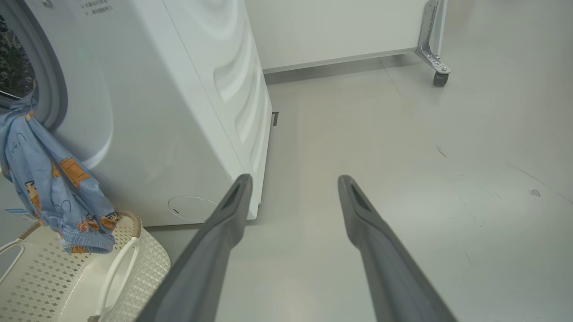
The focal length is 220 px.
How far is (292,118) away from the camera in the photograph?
772 millimetres

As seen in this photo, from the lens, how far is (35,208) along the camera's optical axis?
322 mm

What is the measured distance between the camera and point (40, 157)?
0.313 meters

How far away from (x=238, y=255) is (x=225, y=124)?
0.281 metres

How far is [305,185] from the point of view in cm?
56.5

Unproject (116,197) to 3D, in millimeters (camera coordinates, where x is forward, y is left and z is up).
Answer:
(426, 326, -77)

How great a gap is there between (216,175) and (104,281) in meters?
0.214

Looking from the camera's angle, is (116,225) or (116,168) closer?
(116,168)

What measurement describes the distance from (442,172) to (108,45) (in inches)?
26.19

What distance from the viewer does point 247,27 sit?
0.560 meters

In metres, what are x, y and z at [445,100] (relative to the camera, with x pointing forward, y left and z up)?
(0.706, -0.543, 0.190)

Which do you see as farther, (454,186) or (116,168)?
(454,186)

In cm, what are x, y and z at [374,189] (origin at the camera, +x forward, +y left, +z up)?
(52.2, -22.3, -7.6)

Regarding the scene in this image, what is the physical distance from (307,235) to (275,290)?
0.123m

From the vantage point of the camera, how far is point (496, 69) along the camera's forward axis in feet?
2.576

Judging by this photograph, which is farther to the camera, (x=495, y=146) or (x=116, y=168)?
(x=495, y=146)

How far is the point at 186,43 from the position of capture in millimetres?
282

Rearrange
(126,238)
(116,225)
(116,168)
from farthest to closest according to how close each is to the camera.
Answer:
(126,238)
(116,225)
(116,168)

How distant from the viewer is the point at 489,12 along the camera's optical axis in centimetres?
118.3

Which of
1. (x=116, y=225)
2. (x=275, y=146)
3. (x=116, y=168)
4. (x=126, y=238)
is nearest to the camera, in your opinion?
(x=116, y=168)

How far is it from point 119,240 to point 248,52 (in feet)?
1.780

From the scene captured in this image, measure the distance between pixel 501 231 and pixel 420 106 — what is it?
1.431ft

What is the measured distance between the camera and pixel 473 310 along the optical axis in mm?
333
